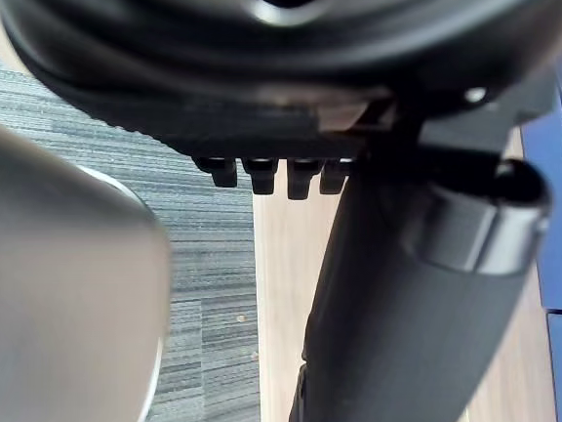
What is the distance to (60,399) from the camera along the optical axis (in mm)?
91

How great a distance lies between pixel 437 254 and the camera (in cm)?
4.4

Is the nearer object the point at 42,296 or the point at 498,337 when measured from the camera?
the point at 498,337

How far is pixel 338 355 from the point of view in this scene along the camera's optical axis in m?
0.06

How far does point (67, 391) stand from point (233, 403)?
55.8cm

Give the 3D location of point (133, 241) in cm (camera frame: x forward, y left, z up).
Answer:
(12.1, 6.2, -1.3)

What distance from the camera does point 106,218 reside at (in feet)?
0.37

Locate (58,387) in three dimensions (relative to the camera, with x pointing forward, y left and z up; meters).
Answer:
(0.090, 0.072, -0.057)

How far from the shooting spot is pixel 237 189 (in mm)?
621

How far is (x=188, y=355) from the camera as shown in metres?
0.53

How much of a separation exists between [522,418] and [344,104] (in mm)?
308

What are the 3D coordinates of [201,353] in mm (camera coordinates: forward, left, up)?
(541, 153, -272)

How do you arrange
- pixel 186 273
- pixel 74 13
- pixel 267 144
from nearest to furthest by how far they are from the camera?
pixel 74 13 → pixel 267 144 → pixel 186 273

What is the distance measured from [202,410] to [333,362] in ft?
1.97

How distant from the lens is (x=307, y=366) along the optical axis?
2.75 inches

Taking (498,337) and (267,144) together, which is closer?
(498,337)

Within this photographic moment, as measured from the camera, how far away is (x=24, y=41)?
0.144ft

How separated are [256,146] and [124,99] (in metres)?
0.03

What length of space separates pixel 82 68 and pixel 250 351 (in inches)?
24.29

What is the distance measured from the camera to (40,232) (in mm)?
90

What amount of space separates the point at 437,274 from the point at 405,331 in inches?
0.48

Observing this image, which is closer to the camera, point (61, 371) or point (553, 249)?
point (61, 371)

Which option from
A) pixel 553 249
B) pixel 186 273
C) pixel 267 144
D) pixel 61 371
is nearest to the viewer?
pixel 267 144
